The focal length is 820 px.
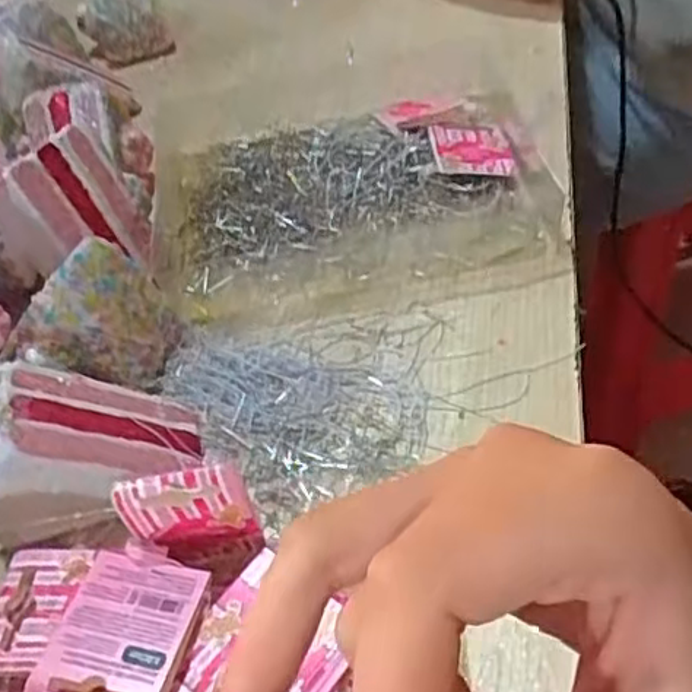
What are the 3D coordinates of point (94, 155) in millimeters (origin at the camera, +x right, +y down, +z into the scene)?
(-126, -95, 413)

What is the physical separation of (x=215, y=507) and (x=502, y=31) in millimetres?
408

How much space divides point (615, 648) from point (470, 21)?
506 millimetres

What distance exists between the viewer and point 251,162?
496 millimetres

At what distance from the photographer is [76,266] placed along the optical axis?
1.229ft

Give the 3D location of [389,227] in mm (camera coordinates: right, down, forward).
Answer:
(23, -65, 444)

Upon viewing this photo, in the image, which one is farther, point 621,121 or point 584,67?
point 621,121

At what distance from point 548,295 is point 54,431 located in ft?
0.773

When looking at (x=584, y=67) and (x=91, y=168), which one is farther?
(x=584, y=67)

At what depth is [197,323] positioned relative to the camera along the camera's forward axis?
41.8 cm

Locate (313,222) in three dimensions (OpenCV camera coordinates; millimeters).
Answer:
(-18, -69, 455)

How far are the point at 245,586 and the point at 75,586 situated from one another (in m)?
0.063

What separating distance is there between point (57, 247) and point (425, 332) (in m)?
0.189

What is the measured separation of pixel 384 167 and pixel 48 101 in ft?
0.657

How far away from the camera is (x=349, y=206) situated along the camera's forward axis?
459 mm

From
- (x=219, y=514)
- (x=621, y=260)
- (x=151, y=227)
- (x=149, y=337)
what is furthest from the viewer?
(x=621, y=260)

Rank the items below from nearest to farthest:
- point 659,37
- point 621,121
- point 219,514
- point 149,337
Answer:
point 219,514, point 149,337, point 659,37, point 621,121

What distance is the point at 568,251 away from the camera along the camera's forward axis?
1.382 ft

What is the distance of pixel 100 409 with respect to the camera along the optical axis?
0.345 meters

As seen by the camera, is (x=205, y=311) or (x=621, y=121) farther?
(x=621, y=121)

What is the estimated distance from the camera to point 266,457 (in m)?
0.360

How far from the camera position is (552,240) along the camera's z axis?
1.398 feet

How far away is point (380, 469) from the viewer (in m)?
0.351
